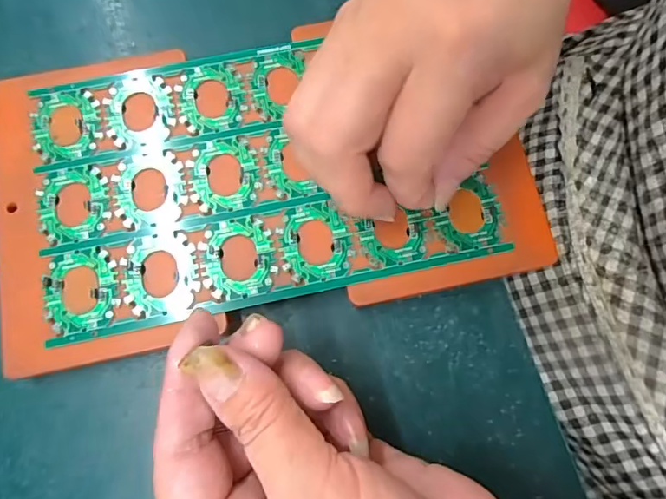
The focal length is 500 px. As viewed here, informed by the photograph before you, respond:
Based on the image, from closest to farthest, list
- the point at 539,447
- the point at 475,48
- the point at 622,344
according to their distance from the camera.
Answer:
the point at 475,48
the point at 539,447
the point at 622,344

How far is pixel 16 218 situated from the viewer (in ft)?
0.72

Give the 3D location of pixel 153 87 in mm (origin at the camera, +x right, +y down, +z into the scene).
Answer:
(-85, -77, 231)

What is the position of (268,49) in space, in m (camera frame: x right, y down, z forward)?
(-0.031, -0.096, 0.235)

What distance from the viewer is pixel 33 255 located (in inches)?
8.44

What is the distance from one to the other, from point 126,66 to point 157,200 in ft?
0.23

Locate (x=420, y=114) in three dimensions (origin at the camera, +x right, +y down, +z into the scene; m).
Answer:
(0.029, -0.045, 0.163)

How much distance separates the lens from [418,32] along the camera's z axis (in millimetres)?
155

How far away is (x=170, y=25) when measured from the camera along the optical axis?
25.6 cm

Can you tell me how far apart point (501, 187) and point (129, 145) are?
17.1 cm

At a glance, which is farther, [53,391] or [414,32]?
[53,391]

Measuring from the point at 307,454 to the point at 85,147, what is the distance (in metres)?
0.17

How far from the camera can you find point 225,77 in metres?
0.23

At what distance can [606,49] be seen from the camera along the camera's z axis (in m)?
0.29

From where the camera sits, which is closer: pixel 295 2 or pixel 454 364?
pixel 454 364

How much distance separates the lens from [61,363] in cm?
20.5

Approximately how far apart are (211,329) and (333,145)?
7.1cm

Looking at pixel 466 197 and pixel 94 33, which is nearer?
pixel 466 197

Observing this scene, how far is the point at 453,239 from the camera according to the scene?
0.22 meters

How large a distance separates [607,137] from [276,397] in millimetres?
220

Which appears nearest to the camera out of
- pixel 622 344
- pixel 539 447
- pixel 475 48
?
pixel 475 48

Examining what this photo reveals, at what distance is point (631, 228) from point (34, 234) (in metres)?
0.27

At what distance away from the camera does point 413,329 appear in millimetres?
226
